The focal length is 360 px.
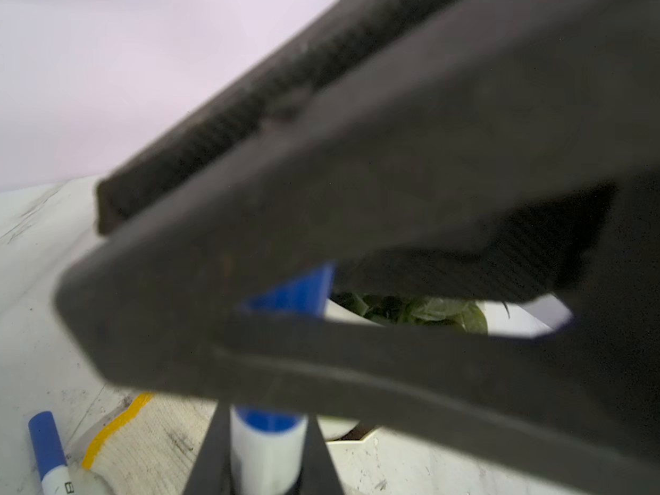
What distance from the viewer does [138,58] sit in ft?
1.188

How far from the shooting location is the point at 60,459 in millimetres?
196

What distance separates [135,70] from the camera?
0.367 metres

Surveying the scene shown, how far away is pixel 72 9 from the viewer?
0.282 meters

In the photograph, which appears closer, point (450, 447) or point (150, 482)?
point (450, 447)

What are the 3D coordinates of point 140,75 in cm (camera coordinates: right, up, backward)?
(-22.3, 18.8, -37.6)

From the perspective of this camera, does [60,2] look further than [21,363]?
Yes

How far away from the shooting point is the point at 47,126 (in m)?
0.320

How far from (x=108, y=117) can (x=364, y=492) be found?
0.422 metres

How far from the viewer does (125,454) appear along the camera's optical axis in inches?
8.43

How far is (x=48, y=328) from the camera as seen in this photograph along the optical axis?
0.250 meters

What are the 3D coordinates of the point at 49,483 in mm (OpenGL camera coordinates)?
(-156, -123, -186)

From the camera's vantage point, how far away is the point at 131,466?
21.2 cm

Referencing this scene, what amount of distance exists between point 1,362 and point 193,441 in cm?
14.4

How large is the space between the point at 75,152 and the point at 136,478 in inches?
12.80

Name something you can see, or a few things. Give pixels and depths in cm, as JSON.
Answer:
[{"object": "white marker pen", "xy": [267, 470], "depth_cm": 6.1}]

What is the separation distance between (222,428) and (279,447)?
1.5cm

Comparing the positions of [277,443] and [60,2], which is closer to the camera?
[277,443]
